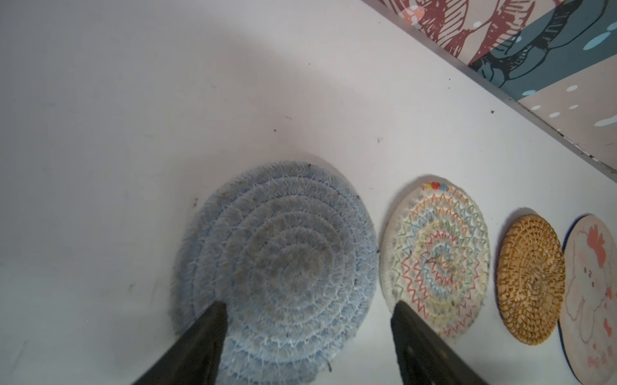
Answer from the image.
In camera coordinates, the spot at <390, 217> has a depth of 14 cm.
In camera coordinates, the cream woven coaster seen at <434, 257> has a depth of 15 cm.
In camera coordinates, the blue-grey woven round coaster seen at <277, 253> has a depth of 11 cm.
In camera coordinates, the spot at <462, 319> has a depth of 16 cm.
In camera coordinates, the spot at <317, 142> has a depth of 13 cm.
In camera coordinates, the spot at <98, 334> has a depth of 8 cm.
